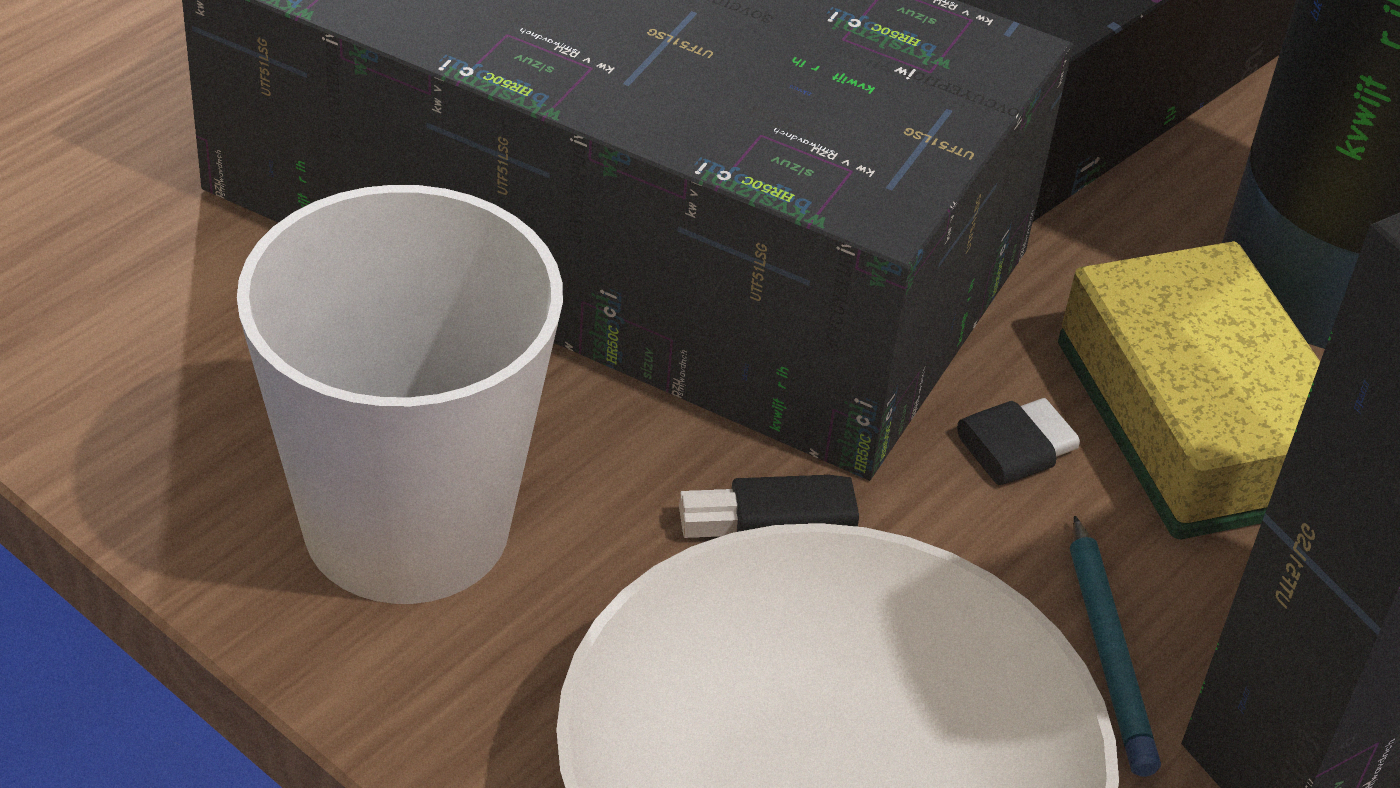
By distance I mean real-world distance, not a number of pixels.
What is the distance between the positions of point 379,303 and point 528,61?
8.5 centimetres

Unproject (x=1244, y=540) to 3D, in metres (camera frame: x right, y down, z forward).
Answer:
(0.156, 0.042, 0.677)

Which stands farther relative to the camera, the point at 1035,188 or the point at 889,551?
the point at 1035,188

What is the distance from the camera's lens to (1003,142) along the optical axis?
0.67 m

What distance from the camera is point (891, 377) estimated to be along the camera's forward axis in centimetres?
65.4

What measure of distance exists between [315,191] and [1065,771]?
0.29 meters

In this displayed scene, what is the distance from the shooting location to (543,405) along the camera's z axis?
0.69 m

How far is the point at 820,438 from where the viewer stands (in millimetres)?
681

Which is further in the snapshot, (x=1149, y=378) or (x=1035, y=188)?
(x=1035, y=188)

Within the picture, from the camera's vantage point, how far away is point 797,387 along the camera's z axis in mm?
672

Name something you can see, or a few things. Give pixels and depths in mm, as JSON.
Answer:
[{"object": "plug", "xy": [768, 504], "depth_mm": 657}, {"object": "sponge", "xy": [1191, 379], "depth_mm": 676}]

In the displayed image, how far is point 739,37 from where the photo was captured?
2.254ft

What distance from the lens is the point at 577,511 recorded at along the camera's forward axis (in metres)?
0.67

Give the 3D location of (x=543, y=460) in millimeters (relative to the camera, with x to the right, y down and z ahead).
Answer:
(-45, 19, 679)

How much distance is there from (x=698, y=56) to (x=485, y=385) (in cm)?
15.1

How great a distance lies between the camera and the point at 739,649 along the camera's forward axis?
623mm

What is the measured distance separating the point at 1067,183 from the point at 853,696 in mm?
223

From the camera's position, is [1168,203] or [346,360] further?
[1168,203]
